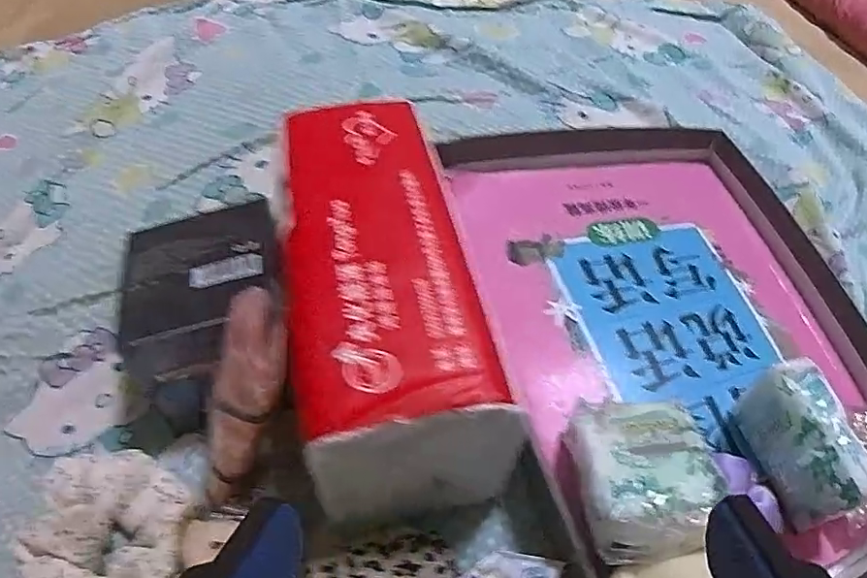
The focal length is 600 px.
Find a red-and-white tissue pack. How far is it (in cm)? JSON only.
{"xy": [408, 415], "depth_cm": 18.3}
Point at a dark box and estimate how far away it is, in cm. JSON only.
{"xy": [182, 274], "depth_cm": 22.8}
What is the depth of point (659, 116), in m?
0.45
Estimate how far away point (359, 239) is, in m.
0.22
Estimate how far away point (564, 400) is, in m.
0.29
